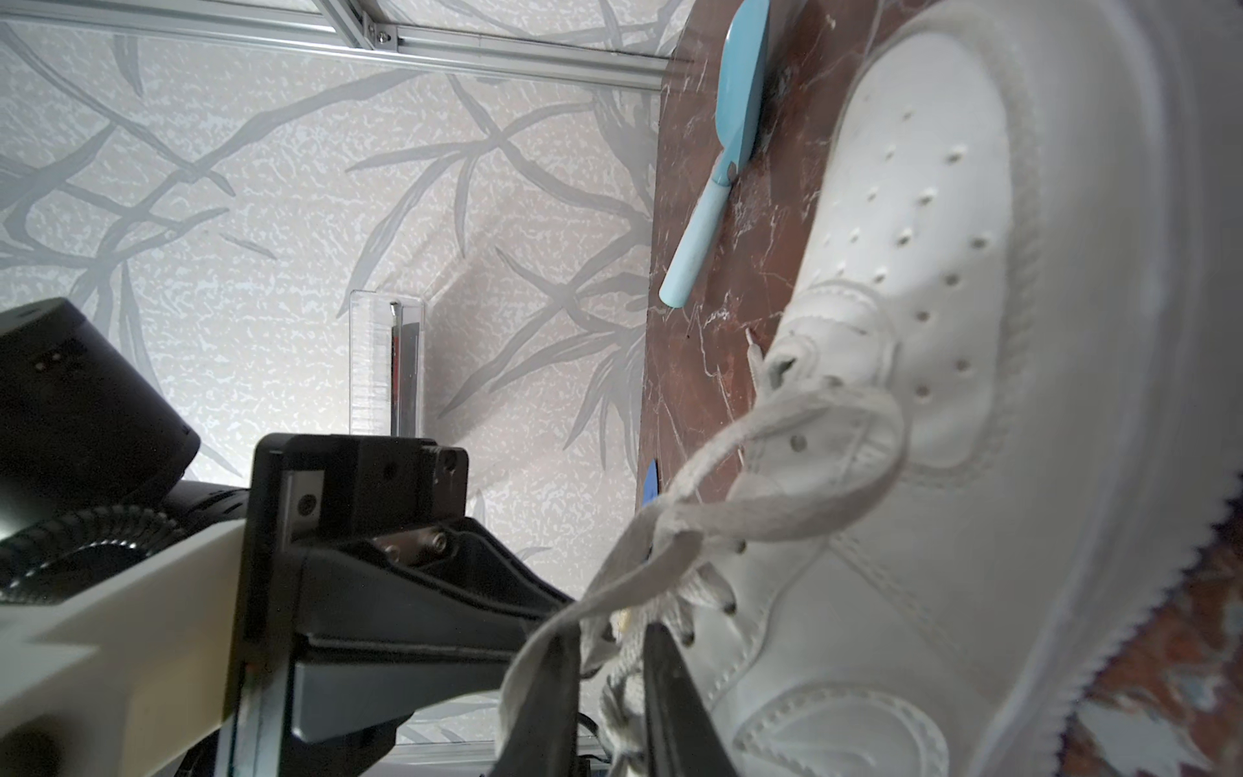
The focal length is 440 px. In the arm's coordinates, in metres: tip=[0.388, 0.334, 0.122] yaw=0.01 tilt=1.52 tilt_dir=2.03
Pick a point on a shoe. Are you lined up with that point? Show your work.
Shoe: pixel (990, 438)
Spot straight below the gripper: (600, 641)
Error right in the picture ~ 0.049 m
Error up in the picture ~ 0.022 m
Picture right, in the arm's axes = (cos(yaw), sin(yaw)) = (cos(0.01), sin(0.01)) = (1.000, 0.010)
Picture up, in the arm's axes = (-sin(yaw), cos(yaw)) = (-0.010, 1.000)
Move = error right * picture right + error up * picture up = 0.049 * (1.000, 0.010) + 0.022 * (-0.010, 1.000) = (0.049, 0.022) m
Goal = tip + move = (0.388, 0.334) + (0.049, 0.022) = (0.437, 0.356) m
Length of the move = sqrt(0.049**2 + 0.022**2) = 0.054 m
Lined up (within 0.02 m)? 0.054 >= 0.02, so no
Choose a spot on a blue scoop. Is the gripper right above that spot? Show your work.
Blue scoop: pixel (744, 55)
Spot straight below the gripper: (600, 641)
Error right in the picture ~ 0.023 m
Error up in the picture ~ 0.295 m
Picture right, in the arm's axes = (cos(yaw), sin(yaw)) = (cos(0.01), sin(0.01)) = (1.000, 0.010)
Picture up, in the arm's axes = (-sin(yaw), cos(yaw)) = (-0.010, 1.000)
Move = error right * picture right + error up * picture up = 0.023 * (1.000, 0.010) + 0.295 * (-0.010, 1.000) = (0.020, 0.295) m
Goal = tip + move = (0.388, 0.334) + (0.020, 0.295) = (0.408, 0.629) m
Length of the move = sqrt(0.020**2 + 0.295**2) = 0.296 m
Lined up (within 0.02 m)? 0.296 >= 0.02, so no
